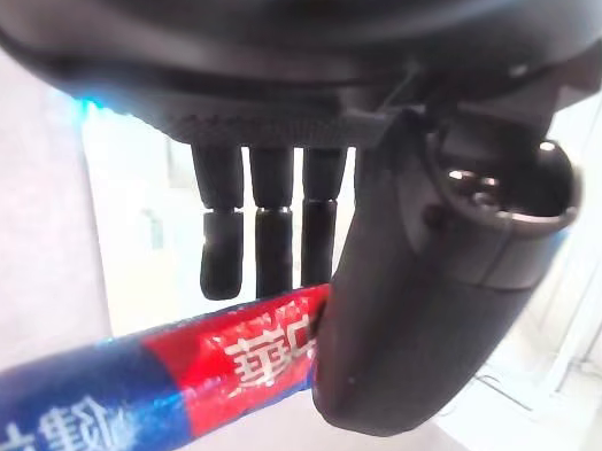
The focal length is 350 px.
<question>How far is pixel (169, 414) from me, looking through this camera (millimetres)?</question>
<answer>84 millimetres</answer>
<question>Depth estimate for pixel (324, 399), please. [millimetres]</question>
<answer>91 millimetres</answer>
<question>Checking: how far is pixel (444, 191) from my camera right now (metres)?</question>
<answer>0.054 metres</answer>
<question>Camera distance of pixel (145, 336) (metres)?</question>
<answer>0.092 metres</answer>
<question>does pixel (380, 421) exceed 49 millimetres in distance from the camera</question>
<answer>yes</answer>
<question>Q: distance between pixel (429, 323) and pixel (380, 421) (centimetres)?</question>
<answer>3.5 centimetres</answer>
